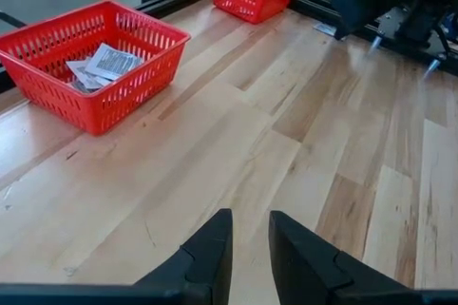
What's the along-axis gap between the gripper tips and the red bin at (34, 50)?
A) 16 inches
B) 9 inches
C) 30 inches
=> B
What's the horizontal offset of the red bin at (34, 50) from the tool tip in this view?
A) left 8 inches
B) right 8 inches
=> A
To line the tool tip up with the red bin at (34, 50), do you move up or down in the image?
A) down
B) up
=> B
